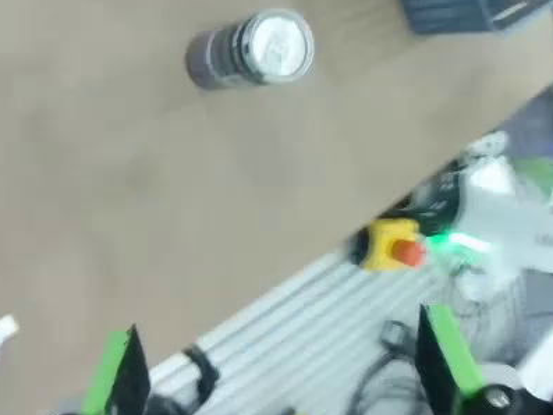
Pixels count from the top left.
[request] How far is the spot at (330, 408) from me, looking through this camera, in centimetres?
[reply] ~81.3 centimetres
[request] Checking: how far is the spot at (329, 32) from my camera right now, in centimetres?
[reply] ~53.4 centimetres
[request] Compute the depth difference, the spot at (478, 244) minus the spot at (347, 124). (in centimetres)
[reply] ~25.0 centimetres
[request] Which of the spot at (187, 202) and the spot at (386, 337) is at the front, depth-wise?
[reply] the spot at (187, 202)
